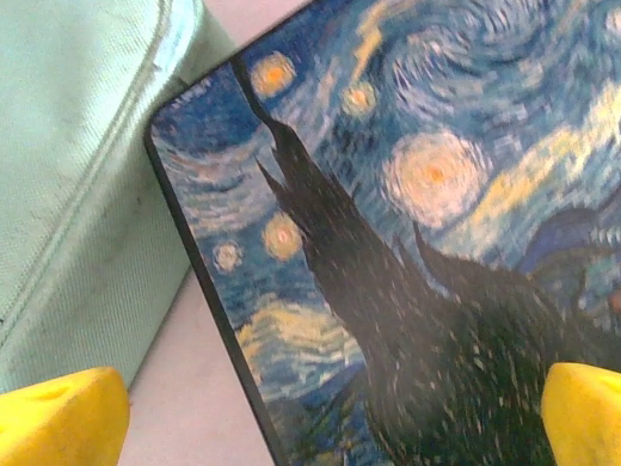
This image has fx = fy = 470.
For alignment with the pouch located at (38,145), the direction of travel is left.
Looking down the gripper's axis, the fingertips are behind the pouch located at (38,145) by 12.7 cm.
